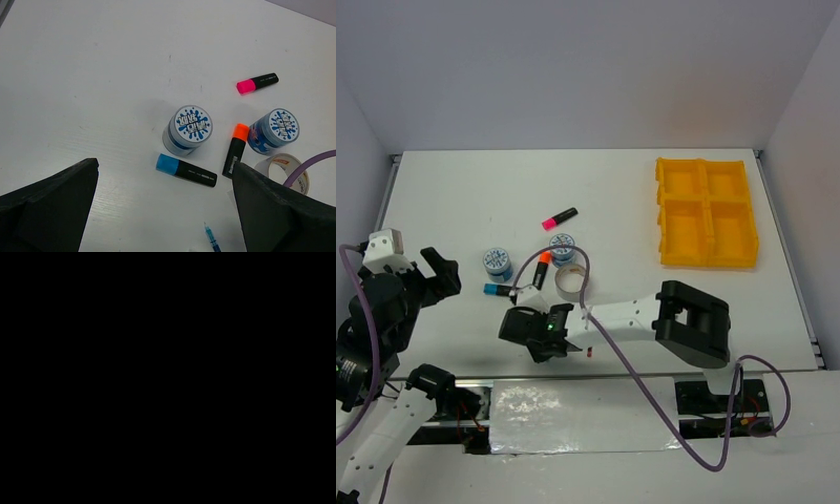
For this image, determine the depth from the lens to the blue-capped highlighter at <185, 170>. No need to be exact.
401 millimetres
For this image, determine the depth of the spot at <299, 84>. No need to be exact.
561 millimetres
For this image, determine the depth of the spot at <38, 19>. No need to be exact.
457 millimetres
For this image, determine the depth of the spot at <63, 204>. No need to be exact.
105 millimetres
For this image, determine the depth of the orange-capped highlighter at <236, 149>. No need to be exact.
439 millimetres
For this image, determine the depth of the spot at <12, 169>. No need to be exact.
354 millimetres
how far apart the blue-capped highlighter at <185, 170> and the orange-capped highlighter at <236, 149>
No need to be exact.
105 millimetres
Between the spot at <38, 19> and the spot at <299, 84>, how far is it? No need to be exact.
552 millimetres
